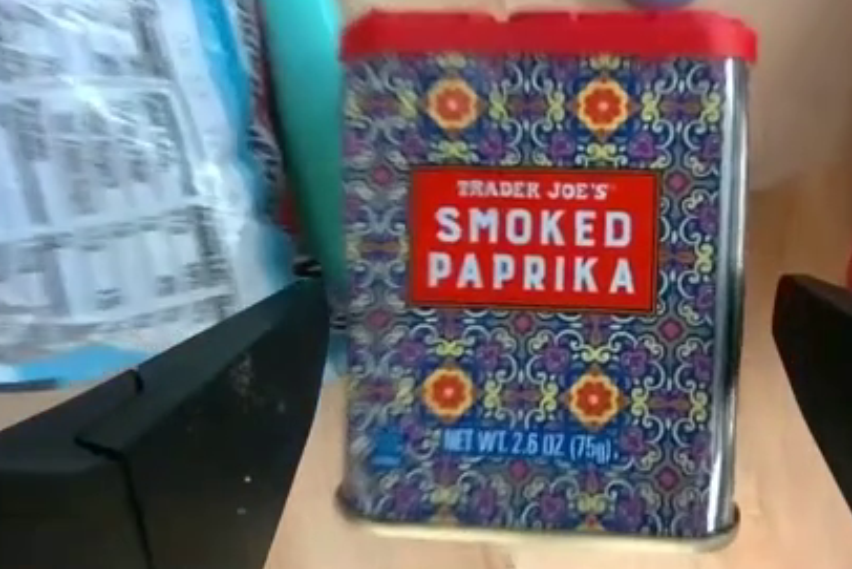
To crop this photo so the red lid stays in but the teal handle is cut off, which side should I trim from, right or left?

left

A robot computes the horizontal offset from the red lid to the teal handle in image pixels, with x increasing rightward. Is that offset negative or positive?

negative

